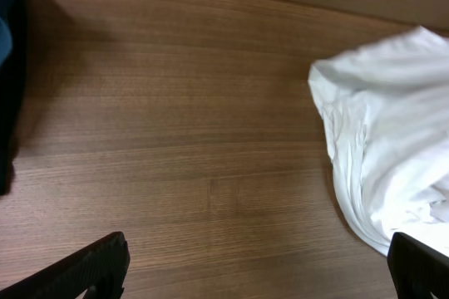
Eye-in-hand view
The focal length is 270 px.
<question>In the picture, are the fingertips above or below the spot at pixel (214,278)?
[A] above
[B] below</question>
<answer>[A]</answer>
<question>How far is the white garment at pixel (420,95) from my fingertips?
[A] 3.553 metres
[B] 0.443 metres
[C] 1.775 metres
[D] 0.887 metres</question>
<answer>[B]</answer>
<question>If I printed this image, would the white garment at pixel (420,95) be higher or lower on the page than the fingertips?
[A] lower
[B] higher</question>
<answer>[B]</answer>
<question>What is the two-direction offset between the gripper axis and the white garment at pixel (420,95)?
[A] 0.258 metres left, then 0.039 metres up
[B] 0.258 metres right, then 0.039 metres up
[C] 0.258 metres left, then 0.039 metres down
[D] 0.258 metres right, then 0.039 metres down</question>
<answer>[D]</answer>
